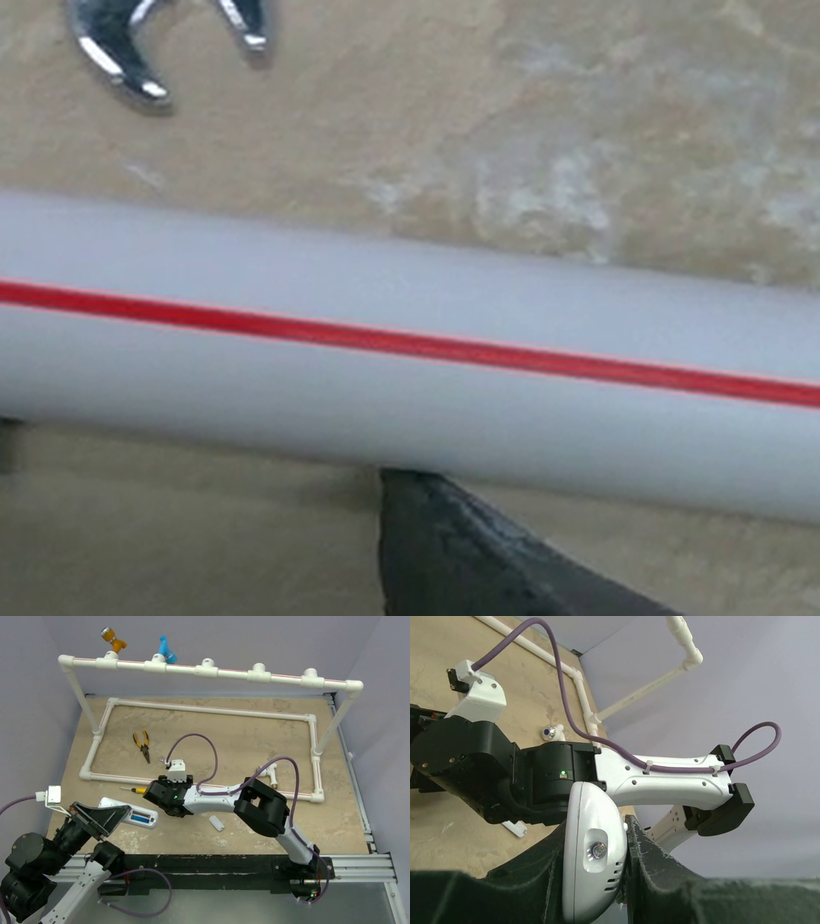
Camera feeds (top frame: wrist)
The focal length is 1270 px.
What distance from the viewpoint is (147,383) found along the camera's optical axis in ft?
0.431

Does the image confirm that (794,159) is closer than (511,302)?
No

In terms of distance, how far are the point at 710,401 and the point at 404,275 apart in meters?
0.034

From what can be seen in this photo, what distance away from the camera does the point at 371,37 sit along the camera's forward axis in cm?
16.1

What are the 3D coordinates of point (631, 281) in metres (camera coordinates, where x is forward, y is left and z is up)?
(0.145, -0.023, 0.003)

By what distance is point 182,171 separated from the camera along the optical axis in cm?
15.4

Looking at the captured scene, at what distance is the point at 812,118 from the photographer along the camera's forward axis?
0.563 ft

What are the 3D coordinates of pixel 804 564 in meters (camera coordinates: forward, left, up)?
(0.167, -0.046, -0.031)

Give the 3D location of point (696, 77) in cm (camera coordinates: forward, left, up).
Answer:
(16.9, -3.4, 2.9)

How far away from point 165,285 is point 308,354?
1.7cm

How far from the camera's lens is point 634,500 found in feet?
0.490

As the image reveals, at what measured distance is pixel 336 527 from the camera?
0.155 m

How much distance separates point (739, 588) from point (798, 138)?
2.20 inches

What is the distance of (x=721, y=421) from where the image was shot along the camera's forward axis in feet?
0.461

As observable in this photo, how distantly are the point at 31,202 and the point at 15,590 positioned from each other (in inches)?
1.88

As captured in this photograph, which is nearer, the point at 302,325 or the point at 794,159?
the point at 302,325

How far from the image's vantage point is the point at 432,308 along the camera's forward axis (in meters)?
0.136

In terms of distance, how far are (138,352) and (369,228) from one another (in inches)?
1.55

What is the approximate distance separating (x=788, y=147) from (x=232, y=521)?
83 mm

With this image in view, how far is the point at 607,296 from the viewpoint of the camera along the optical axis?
142mm
